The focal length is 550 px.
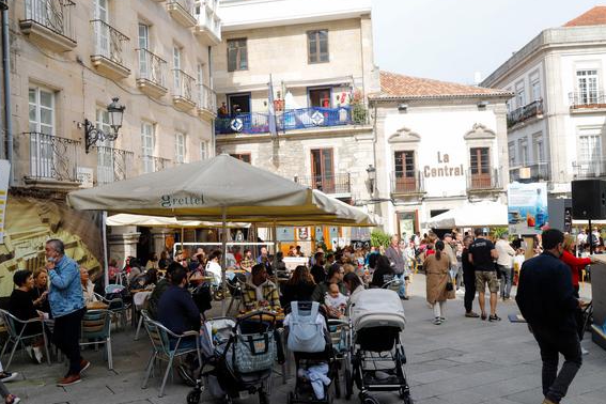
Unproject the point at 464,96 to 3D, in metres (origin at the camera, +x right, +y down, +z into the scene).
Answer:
(8.07, -5.27, 27.83)

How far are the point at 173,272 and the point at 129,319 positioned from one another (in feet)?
20.2

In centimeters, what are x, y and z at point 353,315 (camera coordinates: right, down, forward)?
(53, 121, 591)

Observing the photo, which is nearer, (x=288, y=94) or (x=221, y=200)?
(x=221, y=200)

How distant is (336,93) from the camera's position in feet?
91.8

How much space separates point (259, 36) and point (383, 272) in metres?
19.4

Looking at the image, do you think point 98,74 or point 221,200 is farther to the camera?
point 98,74

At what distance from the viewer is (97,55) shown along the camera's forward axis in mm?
13514

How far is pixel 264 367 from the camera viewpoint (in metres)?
5.54

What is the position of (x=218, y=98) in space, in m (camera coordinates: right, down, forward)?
(-4.44, -5.42, 28.86)

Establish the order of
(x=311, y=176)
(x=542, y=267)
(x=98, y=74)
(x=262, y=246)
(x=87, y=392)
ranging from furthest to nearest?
(x=311, y=176) > (x=262, y=246) > (x=98, y=74) > (x=87, y=392) > (x=542, y=267)

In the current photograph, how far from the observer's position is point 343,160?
2710 centimetres

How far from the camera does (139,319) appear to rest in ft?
33.7

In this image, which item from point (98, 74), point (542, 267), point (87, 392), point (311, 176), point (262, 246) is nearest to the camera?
point (542, 267)

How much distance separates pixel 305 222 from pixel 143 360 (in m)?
5.83

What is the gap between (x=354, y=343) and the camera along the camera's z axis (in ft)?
19.7

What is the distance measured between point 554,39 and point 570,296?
3055 centimetres

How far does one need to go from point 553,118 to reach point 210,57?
66.5ft

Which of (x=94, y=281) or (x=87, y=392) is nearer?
(x=87, y=392)

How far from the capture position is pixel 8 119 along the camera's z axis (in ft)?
33.6

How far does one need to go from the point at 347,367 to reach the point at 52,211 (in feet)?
24.4

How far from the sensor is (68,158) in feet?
40.2

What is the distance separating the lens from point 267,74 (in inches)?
1106
